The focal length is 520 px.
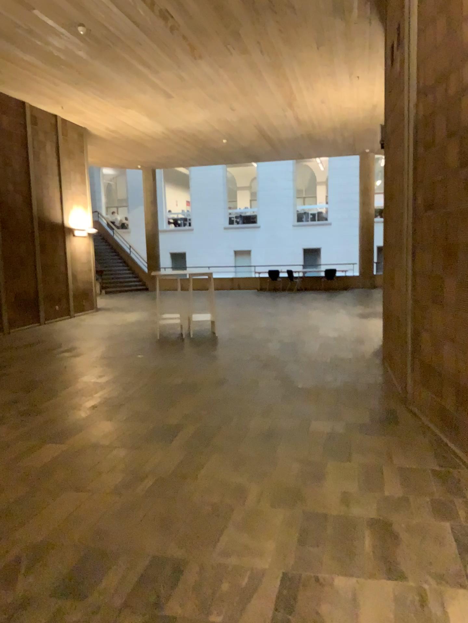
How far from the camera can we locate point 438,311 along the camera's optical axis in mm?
4133

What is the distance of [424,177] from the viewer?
4.24 metres

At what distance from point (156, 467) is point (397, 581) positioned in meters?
1.89

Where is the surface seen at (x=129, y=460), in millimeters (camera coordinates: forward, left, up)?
(3912, 793, -1129)

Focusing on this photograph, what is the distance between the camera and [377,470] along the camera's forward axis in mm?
3641

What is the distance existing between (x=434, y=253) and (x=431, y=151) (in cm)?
80

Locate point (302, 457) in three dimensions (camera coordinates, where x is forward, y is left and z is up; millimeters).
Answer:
(3889, -502, -1104)

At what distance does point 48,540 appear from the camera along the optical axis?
288cm

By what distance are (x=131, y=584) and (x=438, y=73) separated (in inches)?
154

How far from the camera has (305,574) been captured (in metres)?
2.51

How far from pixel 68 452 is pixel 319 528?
83.8 inches

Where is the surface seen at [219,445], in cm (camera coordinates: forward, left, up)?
(415, 12, -108)

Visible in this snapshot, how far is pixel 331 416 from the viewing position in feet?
15.8

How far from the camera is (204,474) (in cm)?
362

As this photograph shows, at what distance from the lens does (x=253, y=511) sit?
311 cm

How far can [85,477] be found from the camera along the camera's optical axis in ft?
12.0

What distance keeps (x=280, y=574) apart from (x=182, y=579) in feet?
1.54
